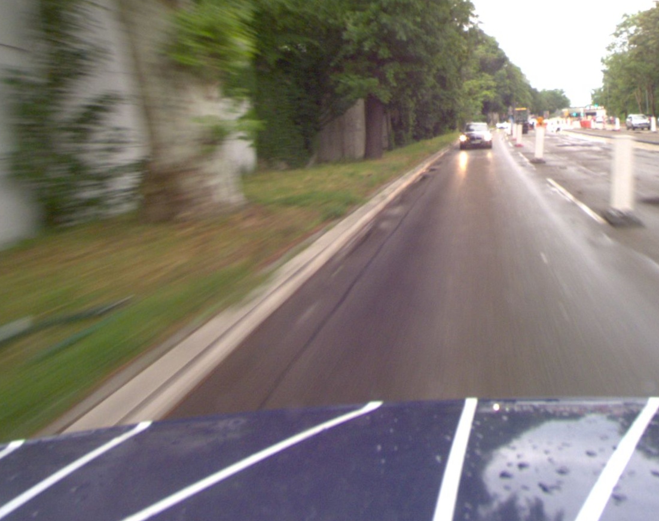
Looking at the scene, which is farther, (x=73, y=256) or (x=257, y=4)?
(x=257, y=4)

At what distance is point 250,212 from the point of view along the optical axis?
8723 millimetres

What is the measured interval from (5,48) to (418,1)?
12.5m

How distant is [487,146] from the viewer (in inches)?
1140

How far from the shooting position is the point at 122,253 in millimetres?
7327

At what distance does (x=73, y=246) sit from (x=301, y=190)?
5477mm

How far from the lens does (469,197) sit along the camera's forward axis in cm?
1122

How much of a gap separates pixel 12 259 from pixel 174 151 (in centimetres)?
209

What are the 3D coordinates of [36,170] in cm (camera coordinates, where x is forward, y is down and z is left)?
(852, -130, 378)

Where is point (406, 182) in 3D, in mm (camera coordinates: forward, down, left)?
(13578, -1878, -1938)

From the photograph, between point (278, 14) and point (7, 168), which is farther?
point (278, 14)

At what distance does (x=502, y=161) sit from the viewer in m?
19.2

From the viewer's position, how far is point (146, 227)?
779cm

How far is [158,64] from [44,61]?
3.56 metres

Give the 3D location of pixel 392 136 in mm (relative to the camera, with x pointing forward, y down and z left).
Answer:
(31854, -7120, -3724)

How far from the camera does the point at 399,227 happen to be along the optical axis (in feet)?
28.9

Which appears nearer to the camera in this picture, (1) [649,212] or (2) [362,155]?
(1) [649,212]

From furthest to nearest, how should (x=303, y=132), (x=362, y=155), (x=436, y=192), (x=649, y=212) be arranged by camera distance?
(x=362, y=155) > (x=303, y=132) > (x=436, y=192) > (x=649, y=212)

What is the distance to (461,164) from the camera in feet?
66.4

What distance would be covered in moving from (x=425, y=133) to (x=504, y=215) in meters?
35.9

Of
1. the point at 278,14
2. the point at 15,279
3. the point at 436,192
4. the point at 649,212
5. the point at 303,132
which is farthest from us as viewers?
the point at 278,14

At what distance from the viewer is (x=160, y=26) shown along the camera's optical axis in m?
7.44

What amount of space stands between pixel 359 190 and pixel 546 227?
497 centimetres
